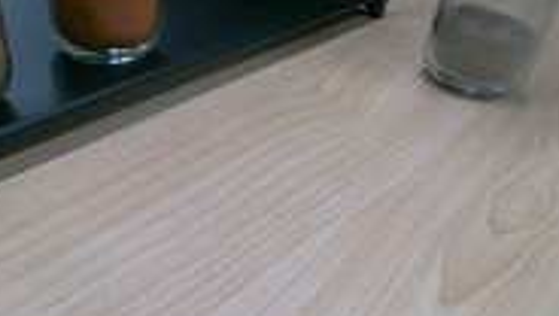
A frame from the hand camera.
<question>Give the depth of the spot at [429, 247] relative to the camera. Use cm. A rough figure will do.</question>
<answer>around 27 cm</answer>
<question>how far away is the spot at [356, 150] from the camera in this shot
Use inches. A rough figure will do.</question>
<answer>around 13 in</answer>
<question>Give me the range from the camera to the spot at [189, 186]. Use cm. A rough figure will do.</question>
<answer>around 28 cm</answer>
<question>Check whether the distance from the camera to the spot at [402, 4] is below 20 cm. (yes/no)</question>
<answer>no</answer>
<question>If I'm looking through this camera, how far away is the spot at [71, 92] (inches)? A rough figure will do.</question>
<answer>around 12 in</answer>
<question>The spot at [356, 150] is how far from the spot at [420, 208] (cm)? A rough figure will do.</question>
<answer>around 5 cm</answer>
